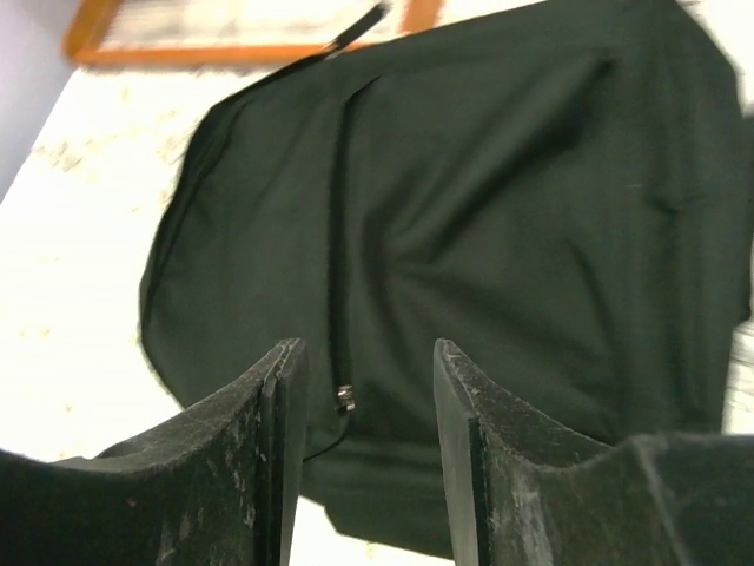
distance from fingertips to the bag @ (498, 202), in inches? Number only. 6.6
